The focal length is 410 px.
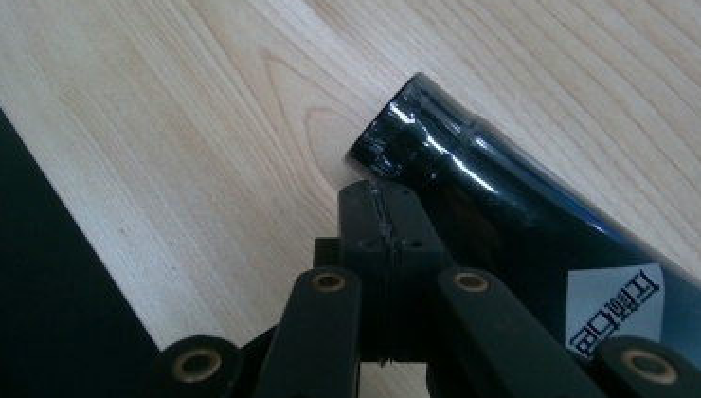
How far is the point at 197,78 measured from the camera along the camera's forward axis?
161mm

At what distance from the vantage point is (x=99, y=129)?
0.532 feet

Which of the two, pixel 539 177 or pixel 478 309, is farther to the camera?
pixel 539 177

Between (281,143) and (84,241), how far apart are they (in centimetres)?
8.7

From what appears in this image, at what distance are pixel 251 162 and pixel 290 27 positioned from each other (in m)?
0.056

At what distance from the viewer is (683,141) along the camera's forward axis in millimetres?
146

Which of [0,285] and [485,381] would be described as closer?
[485,381]

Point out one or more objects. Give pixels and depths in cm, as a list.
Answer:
- white diamond label (614, 309): 9.0 cm
- black bottle (506, 211): 9.4 cm

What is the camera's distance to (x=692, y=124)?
14.6 cm

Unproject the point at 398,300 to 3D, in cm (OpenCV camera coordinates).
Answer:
(0.9, 1.9, 7.8)

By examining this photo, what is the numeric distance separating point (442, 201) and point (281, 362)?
2.28 inches

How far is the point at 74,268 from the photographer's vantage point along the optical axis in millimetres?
157

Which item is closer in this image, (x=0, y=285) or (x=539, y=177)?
(x=539, y=177)

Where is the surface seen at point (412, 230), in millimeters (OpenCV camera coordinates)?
(12, 6, 83)

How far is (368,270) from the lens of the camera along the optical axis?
78mm

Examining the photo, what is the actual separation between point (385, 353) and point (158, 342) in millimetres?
109

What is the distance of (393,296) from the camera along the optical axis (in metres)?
0.078

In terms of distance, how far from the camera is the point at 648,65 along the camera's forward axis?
149 mm
